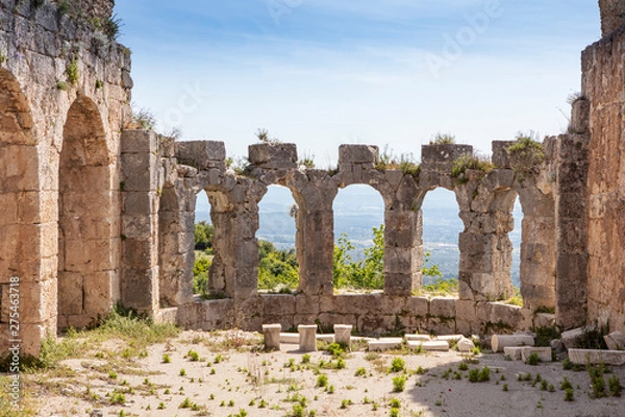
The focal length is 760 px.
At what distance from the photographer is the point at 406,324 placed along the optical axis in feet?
59.7

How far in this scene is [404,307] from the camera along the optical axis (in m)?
18.2

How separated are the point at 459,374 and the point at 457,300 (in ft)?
22.1

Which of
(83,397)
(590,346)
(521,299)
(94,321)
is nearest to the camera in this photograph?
(83,397)

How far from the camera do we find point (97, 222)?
48.3 ft

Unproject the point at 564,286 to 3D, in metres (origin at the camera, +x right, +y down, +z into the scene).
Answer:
(4.57, 1.41, 13.89)

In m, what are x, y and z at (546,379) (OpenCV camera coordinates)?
(3.34, 2.45, 10.92)

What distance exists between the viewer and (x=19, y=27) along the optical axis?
10.7 meters

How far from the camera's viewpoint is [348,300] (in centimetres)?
1848

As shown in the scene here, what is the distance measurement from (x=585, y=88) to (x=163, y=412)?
369 inches

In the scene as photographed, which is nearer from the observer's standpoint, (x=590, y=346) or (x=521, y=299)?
(x=590, y=346)

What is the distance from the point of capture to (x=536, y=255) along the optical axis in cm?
1647

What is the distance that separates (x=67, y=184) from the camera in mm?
14719

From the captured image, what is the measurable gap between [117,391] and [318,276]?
8.51m

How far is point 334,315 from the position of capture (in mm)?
18406

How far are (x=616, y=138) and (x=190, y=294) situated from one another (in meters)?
9.53

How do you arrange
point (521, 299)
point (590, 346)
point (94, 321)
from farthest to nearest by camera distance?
1. point (521, 299)
2. point (94, 321)
3. point (590, 346)

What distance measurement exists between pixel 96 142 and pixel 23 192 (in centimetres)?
350

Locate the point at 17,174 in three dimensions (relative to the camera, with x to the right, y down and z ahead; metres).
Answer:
(-4.30, -0.49, 11.12)

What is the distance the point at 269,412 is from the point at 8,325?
13.7 ft

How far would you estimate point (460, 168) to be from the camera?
58.5 feet

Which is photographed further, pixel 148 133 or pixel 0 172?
pixel 148 133

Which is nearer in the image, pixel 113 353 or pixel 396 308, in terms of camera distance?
pixel 113 353
